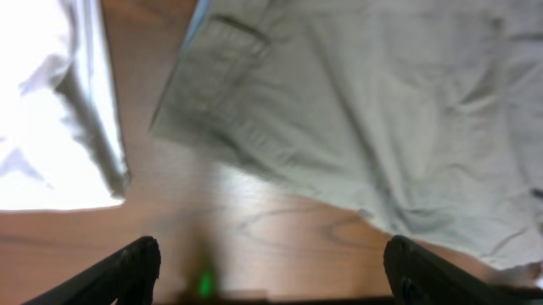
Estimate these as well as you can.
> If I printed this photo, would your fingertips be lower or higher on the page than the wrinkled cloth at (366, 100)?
In the photo, the fingertips appear lower than the wrinkled cloth at (366, 100).
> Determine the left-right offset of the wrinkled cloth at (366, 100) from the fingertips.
From here, 8.9 cm right.
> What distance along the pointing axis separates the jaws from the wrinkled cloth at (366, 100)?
That'd be 18.7 cm.
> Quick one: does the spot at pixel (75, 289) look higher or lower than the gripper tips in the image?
The spot at pixel (75, 289) is lower in the image.
